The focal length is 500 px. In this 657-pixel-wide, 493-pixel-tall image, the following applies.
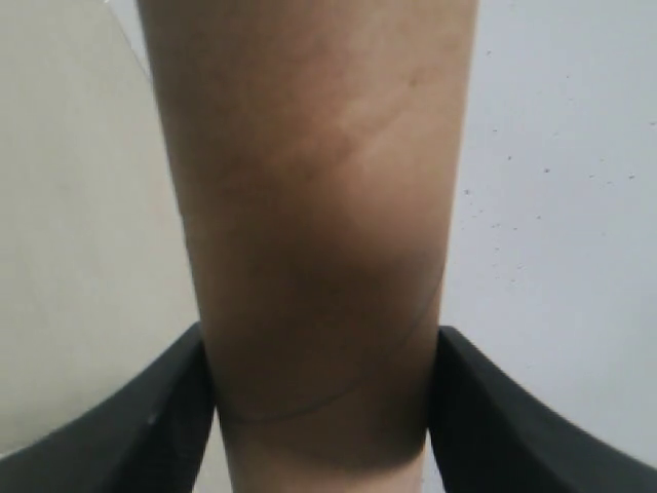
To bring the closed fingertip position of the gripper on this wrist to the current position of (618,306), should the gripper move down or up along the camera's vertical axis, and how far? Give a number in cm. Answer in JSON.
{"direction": "down", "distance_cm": 3.4}

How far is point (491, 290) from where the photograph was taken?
473mm

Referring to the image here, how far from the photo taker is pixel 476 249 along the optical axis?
0.48 metres

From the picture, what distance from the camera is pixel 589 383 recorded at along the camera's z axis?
0.43m

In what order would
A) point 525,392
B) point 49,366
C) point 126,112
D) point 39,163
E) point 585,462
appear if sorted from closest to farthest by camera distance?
point 585,462 → point 525,392 → point 49,366 → point 39,163 → point 126,112

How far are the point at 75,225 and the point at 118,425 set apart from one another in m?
0.48

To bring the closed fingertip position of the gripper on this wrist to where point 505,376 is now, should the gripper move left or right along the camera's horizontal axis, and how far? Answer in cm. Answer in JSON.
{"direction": "right", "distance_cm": 3.3}

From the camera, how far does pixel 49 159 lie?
1.758 feet

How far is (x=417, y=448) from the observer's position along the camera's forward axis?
112 millimetres

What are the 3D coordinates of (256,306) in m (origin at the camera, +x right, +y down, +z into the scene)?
(-0.012, 0.013, 0.083)

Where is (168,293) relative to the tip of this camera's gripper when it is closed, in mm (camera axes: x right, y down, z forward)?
(-164, 38, 409)

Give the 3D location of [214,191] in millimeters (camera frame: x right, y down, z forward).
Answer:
(-17, -5, 76)

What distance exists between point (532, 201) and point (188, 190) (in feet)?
1.39

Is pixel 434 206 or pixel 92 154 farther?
pixel 92 154

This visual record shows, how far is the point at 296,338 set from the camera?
3.35 inches

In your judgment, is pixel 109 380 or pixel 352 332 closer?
pixel 352 332

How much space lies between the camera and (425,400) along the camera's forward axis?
10.9 cm

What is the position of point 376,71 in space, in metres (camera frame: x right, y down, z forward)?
(0.006, -0.020, 0.067)

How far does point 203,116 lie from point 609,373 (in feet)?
1.48

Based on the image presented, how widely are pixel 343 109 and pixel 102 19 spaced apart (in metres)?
0.84

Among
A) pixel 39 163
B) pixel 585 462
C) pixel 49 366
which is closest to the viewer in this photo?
pixel 585 462

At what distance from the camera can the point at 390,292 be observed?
0.279ft

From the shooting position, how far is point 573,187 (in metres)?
0.43

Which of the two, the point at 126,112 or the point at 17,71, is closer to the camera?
the point at 17,71

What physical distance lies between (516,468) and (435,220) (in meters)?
0.04

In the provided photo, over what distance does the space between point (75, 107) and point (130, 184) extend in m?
0.12

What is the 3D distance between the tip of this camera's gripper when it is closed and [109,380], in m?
0.37
